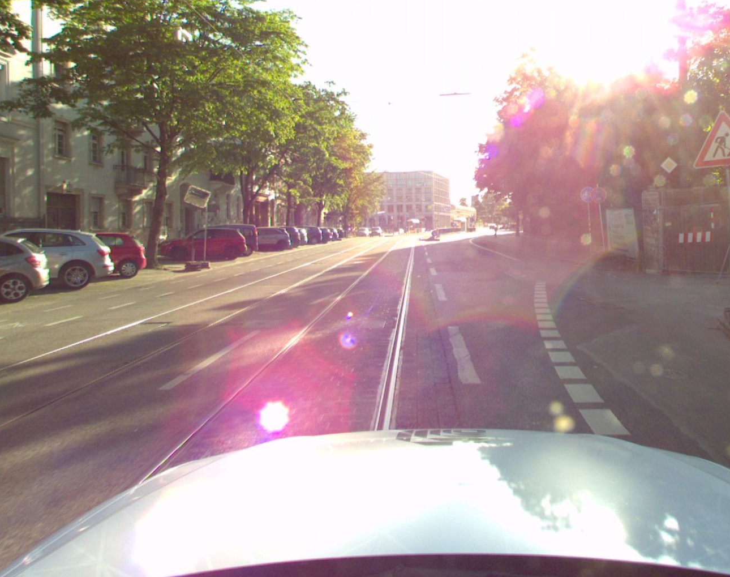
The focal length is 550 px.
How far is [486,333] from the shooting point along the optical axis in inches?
296

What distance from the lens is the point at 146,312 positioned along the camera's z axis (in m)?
10.8

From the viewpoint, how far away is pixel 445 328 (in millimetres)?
8053

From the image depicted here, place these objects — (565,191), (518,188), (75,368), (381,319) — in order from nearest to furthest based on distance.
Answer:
(75,368) → (381,319) → (565,191) → (518,188)

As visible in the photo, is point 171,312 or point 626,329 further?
point 171,312

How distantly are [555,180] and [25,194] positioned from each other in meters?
25.4

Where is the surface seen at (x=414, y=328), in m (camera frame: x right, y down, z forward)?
(0.79, 0.56, 8.26)

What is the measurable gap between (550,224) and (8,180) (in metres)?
31.1

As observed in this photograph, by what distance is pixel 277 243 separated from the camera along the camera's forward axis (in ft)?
126

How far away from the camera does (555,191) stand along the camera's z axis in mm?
31001

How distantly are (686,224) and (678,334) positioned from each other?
33.4 feet

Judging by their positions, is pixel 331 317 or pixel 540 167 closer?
pixel 331 317

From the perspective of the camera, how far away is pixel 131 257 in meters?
19.8

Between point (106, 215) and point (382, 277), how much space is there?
18.5 metres

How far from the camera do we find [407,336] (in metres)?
7.60

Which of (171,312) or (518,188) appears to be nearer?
(171,312)

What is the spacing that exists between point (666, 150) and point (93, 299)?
19.0 m

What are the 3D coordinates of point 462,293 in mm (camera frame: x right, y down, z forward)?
(2221, 95, 12047)

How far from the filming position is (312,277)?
17156mm

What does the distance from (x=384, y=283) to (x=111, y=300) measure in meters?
6.38

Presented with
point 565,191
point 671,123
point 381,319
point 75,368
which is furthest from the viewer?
point 565,191

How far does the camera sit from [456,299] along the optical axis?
11.1 metres

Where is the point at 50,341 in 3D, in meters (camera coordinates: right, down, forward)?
(-4.33, 0.67, 8.53)
